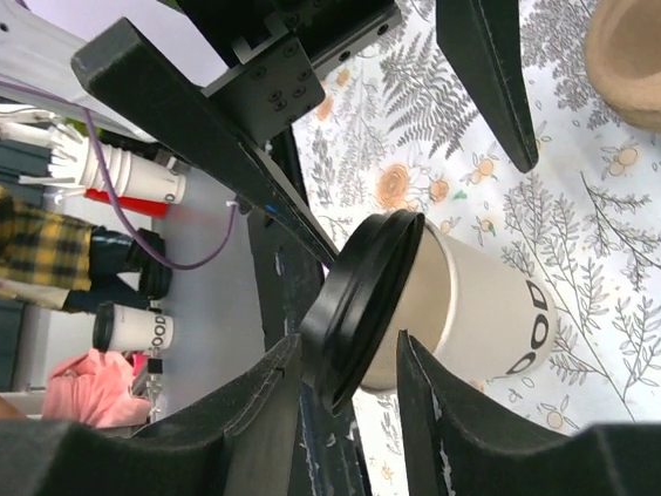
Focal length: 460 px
Operator: What would a ruler say the black lid at (346, 323) is, lengthwise (centimetres)?
Robot: Approximately 7.7 centimetres.
Operator: Before I do anything, I need to know how wide the white paper cup at (124, 328) is. (in centimetres)
Robot: Approximately 6.9 centimetres.
Operator: The black lid at (346, 323) width (centimetres)?
Robot: Approximately 2.8 centimetres.
Operator: Find the depth of the white paper cup at (124, 328). (in centimetres)
Robot: Approximately 77.5 centimetres.
Operator: depth from camera for the black lid at (346, 323)
(in centimetres)
Robot: Approximately 16.6 centimetres.
